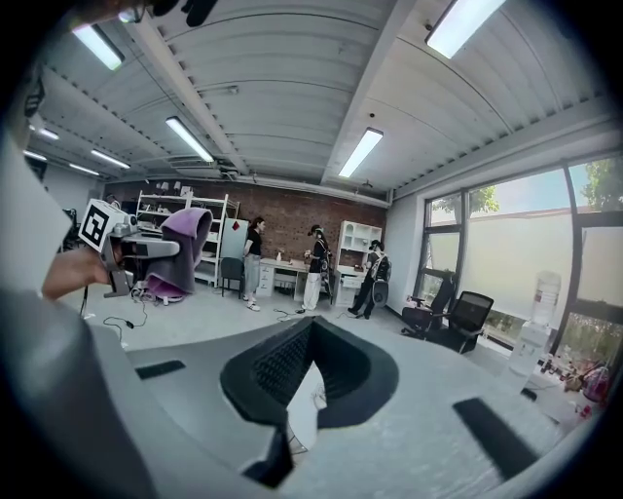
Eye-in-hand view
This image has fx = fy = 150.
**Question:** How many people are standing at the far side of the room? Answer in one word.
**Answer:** Three

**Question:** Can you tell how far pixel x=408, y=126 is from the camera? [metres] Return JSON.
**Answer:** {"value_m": 1.37}

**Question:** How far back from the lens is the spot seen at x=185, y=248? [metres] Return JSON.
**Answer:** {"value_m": 0.21}

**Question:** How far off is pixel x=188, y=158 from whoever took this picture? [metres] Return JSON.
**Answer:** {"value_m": 2.57}

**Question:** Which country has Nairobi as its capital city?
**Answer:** Nairobi is the capital city of Kenya.

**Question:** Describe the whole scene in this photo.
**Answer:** A wide fisheye view shows a bright workshop-like room with a pale ceiling, long light fixtures and large windows on the right. People stand near desks and shelves at the back, and dark office chairs sit near the windows. Part of a gripper fills the foreground, and a black-and-white square marker is visible on a device at the left.

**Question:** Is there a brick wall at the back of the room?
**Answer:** Yes, the back wall is made of reddish-brown brick.

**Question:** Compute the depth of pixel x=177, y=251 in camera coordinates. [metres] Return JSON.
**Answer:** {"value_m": 0.20}

